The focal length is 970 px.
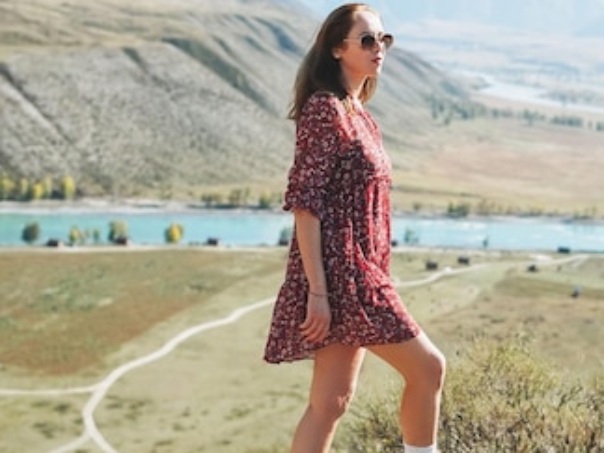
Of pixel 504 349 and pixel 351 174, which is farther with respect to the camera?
pixel 504 349

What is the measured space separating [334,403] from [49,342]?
231 feet

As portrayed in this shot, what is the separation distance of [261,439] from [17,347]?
91.1 feet

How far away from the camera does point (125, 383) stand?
209ft

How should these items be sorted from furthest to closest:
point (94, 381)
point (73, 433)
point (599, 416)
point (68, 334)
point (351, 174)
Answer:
1. point (68, 334)
2. point (94, 381)
3. point (73, 433)
4. point (599, 416)
5. point (351, 174)

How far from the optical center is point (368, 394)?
1858 cm

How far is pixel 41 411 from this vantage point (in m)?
57.4

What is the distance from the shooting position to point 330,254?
707 cm

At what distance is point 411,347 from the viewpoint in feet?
23.5

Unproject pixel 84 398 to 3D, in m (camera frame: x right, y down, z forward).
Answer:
(-13.03, 10.36, 60.79)

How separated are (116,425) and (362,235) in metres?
50.2

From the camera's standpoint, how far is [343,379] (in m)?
7.38

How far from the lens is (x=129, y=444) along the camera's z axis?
5170cm

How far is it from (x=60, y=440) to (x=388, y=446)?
3913 centimetres

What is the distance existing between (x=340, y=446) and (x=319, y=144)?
80.0ft

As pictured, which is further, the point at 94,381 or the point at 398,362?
the point at 94,381

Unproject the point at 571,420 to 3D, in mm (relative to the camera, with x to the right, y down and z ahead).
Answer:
(3506, 2530, 12432)

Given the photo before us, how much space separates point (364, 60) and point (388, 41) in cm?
36

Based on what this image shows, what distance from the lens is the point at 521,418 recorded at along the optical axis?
1223 cm

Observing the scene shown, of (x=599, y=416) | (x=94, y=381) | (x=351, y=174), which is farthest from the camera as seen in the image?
(x=94, y=381)

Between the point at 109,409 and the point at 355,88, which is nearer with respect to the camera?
the point at 355,88

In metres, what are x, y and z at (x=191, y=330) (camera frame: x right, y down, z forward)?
(-8.74, 8.30, 79.02)

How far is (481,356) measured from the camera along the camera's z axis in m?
15.6
